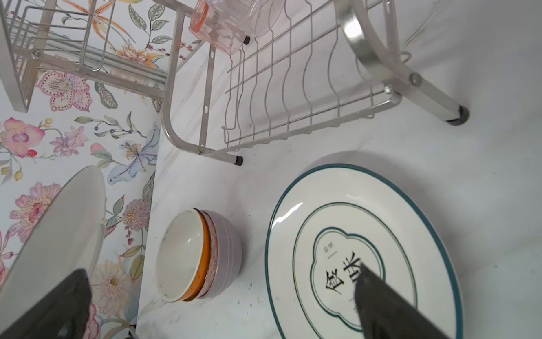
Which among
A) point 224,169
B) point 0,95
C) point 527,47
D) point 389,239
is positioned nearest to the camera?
point 527,47

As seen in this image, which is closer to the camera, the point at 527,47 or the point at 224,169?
the point at 527,47

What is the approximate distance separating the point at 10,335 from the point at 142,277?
0.879 m

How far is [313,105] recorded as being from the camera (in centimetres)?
37.2

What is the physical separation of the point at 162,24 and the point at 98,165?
44.1 cm

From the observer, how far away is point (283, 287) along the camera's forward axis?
362 mm

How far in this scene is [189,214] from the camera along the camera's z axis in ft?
1.372

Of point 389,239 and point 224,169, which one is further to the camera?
point 224,169

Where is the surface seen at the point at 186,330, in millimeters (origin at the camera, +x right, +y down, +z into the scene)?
(-167, 283, 543)

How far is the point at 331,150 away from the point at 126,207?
2.336 feet

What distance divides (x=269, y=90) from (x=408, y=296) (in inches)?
11.97

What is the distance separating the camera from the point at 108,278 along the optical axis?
0.763 m

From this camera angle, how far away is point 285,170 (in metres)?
0.397

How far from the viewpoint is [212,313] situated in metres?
0.484

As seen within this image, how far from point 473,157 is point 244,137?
0.312 metres

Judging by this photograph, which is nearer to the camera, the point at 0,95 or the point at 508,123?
the point at 508,123

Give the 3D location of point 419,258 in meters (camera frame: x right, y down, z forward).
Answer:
(0.118, 0.065, 0.266)

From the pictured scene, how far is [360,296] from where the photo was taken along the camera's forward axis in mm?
106

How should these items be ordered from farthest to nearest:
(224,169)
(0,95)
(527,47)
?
1. (0,95)
2. (224,169)
3. (527,47)

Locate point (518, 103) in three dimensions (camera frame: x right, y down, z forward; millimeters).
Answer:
(174, -47, 230)

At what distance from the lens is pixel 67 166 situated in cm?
70.5

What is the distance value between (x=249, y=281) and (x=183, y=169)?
33.5 cm

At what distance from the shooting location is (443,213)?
0.258 m
